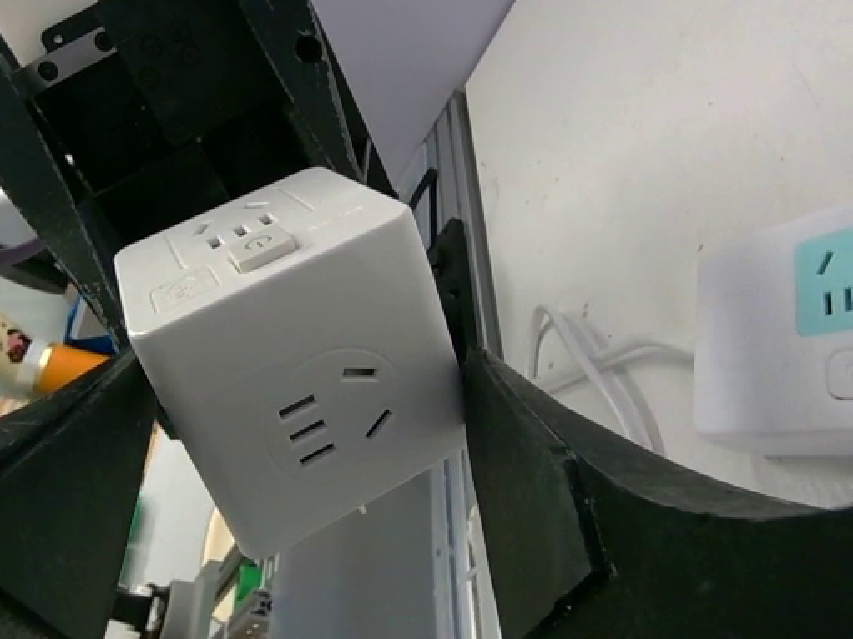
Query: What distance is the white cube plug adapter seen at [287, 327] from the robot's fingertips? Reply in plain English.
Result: Measured at the fingertips, my distance to the white cube plug adapter seen at [287, 327] is 1.1 in.
